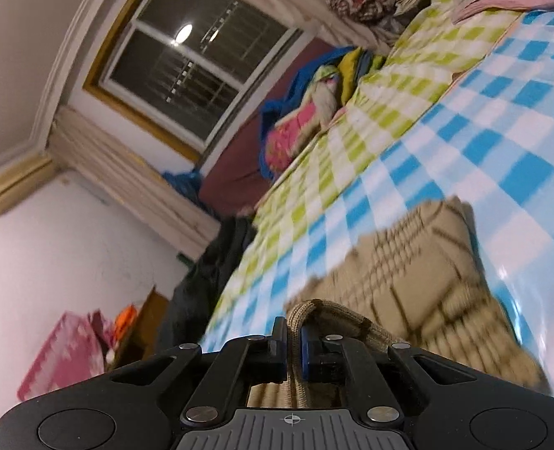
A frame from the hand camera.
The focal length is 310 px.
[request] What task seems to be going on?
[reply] The gripper seems to be folding or handling a garment.
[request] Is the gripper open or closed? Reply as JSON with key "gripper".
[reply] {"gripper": "closed"}
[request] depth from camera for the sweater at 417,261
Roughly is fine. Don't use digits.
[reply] twenty-eight centimetres
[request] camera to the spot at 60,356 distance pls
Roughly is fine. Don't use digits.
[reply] one hundred thirty-six centimetres
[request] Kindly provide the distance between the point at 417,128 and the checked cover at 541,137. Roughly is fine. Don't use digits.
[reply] thirty centimetres
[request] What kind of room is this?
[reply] It looks like a bedroom, with a bed and a window.
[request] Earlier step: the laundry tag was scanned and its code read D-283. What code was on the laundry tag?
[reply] The laundry tag's code was D-283.
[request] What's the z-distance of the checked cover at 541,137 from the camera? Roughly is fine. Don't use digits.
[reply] twenty-three centimetres
